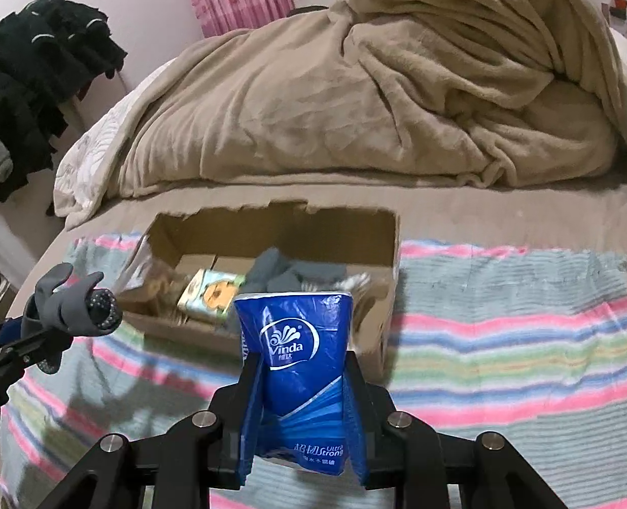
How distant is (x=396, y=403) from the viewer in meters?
0.197

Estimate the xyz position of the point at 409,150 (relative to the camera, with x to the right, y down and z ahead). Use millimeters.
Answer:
(124, -136, 378)

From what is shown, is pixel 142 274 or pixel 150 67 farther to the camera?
pixel 150 67

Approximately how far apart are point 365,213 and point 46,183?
1.952 meters

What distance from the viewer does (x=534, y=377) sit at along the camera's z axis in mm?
181

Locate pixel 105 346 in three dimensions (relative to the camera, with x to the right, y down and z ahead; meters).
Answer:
(-0.233, 0.098, 0.282)

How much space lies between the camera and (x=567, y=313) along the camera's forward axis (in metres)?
0.216

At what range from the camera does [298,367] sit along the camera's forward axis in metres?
0.103

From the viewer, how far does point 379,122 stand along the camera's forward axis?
0.377 meters

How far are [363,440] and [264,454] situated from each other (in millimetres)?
55

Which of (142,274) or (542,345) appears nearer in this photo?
(542,345)

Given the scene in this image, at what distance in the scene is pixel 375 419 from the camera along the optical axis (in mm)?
75

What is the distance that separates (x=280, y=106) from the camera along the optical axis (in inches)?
16.15

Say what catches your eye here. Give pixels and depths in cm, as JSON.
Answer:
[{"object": "box", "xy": [376, 241], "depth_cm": 26.5}, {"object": "blue Vinda tissue pack", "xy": [295, 353], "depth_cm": 10.4}, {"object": "small printed packet", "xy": [211, 294], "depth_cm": 27.5}, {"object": "socks", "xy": [72, 302], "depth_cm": 14.9}, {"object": "striped blanket", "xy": [508, 332], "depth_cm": 21.7}]

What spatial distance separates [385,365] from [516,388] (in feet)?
0.346

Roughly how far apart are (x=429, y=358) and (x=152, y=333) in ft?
0.852

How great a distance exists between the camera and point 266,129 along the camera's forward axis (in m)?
0.428
